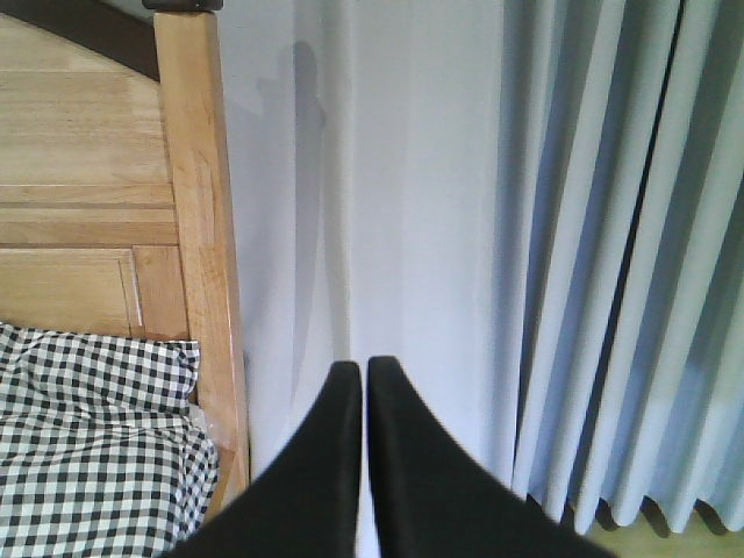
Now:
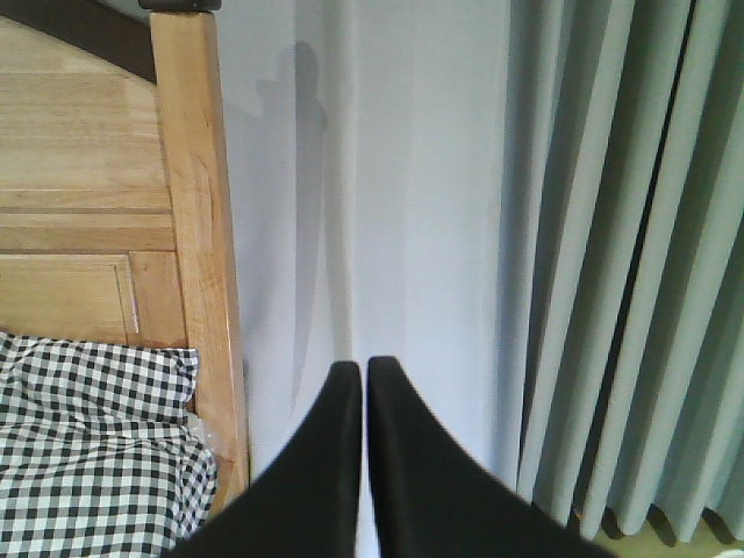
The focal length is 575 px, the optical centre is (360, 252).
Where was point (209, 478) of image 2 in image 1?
[211, 467]
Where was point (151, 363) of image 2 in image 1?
[154, 355]
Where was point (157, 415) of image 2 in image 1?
[160, 406]
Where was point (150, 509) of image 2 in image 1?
[154, 495]
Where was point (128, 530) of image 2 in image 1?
[133, 515]
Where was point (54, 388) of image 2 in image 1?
[59, 379]
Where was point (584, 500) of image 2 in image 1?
[578, 493]
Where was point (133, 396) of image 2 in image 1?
[136, 387]
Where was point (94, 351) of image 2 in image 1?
[99, 343]
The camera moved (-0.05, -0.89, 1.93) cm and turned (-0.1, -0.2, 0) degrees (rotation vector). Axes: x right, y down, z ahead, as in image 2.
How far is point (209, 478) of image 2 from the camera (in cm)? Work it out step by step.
Same point in image 1: (211, 467)
Lens distortion: small
With the camera's turn undone = (211, 467) rotated by (0.1, 0.2, 0) degrees = (213, 466)
Disparity in y = 466 - 478 = -12 px
Pixels from centre = 466 - 252 = 214 px
Depth = (focal length * move down - pixels from centre * move ahead) / disparity = (575 * (-0.89) - 214 * 1.93) / (-12) = (-511.75 - 413.02) / (-12) = -924.77 / (-12) = 77.1 cm
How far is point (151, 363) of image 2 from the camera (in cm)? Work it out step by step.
Same point in image 1: (154, 355)
Lens distortion: small
With the camera's turn undone = (154, 355) rotated by (0.1, 0.2, 0) degrees = (156, 354)
Disparity in y = 354 - 363 = -9 px, too small to triangulate
Depth: about 77.4 cm
